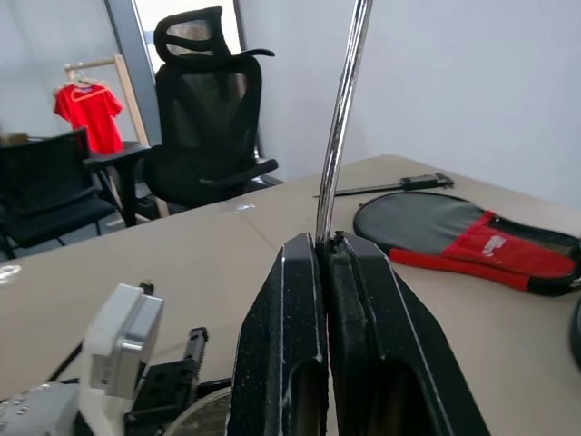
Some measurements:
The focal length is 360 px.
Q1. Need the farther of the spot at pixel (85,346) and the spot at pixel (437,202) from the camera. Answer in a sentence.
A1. The spot at pixel (437,202) is more distant.

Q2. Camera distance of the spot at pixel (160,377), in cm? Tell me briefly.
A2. Estimated at 19.7cm.

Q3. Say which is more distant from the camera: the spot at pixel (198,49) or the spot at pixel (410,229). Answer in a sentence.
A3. The spot at pixel (198,49) is farther.

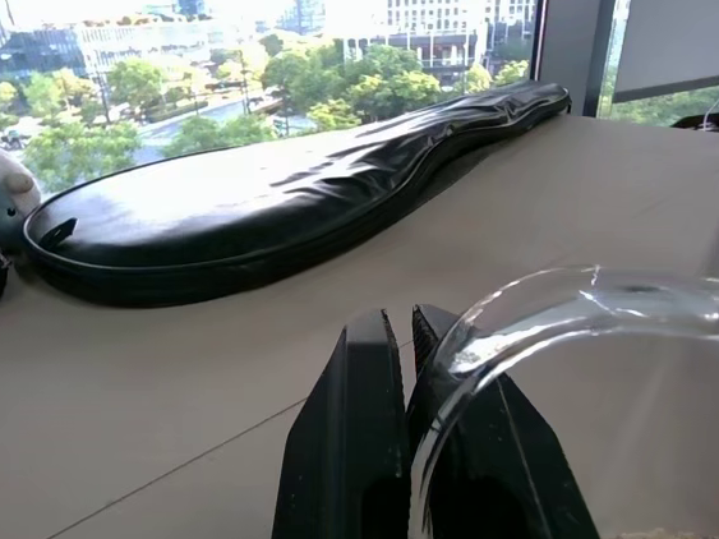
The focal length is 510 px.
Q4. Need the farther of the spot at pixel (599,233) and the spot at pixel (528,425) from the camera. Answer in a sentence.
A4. The spot at pixel (599,233) is more distant.

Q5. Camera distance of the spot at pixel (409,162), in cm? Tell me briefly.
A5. Estimated at 36.8cm.

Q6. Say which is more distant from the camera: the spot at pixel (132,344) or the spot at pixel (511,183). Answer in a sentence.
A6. The spot at pixel (511,183) is farther.

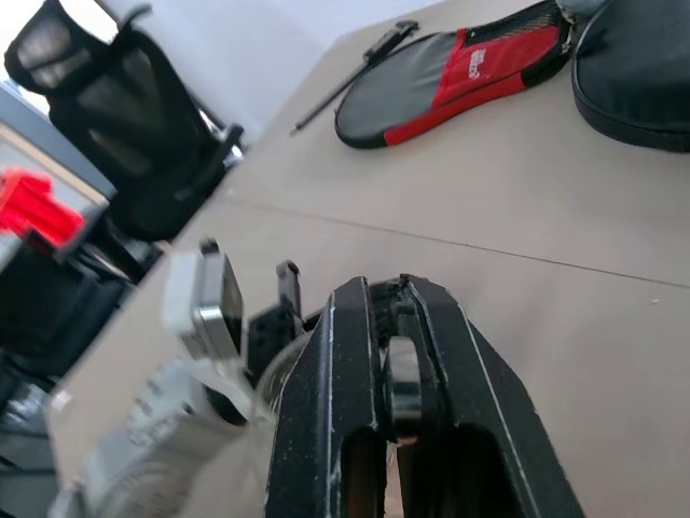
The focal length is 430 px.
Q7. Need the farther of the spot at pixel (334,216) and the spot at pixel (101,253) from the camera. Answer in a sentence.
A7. The spot at pixel (101,253) is more distant.

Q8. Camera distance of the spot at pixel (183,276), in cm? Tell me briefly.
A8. Estimated at 20.8cm.

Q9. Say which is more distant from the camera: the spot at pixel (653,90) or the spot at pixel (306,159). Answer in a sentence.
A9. The spot at pixel (306,159) is farther.

